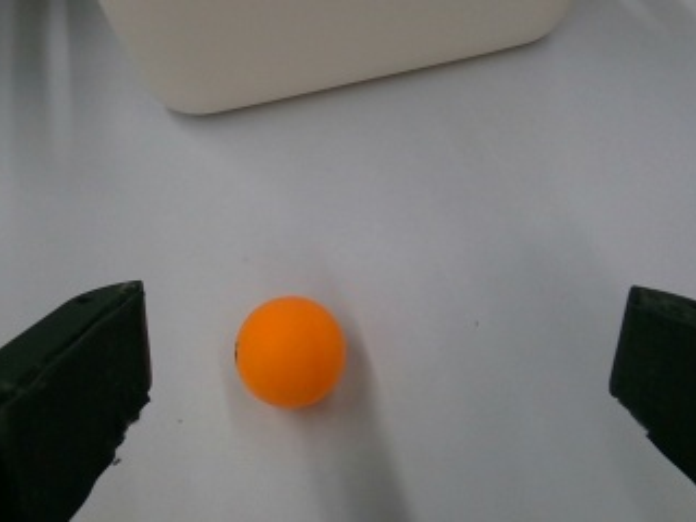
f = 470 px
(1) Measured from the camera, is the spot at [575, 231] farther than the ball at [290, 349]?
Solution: yes
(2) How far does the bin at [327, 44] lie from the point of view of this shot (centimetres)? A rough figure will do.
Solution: From the lens, the bin at [327, 44] is about 22 centimetres away.
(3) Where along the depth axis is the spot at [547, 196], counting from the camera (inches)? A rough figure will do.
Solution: The spot at [547, 196] lies at roughly 9 inches from the camera.
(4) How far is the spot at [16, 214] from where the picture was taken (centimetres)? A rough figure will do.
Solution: Along the camera's viewing axis, the spot at [16, 214] is 22 centimetres out.
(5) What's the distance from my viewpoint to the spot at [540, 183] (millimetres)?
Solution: From the viewpoint of this photo, the spot at [540, 183] is 237 millimetres away.
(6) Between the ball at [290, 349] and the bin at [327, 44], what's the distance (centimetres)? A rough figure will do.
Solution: Straight-line distance, the ball at [290, 349] to the bin at [327, 44]: 15 centimetres.
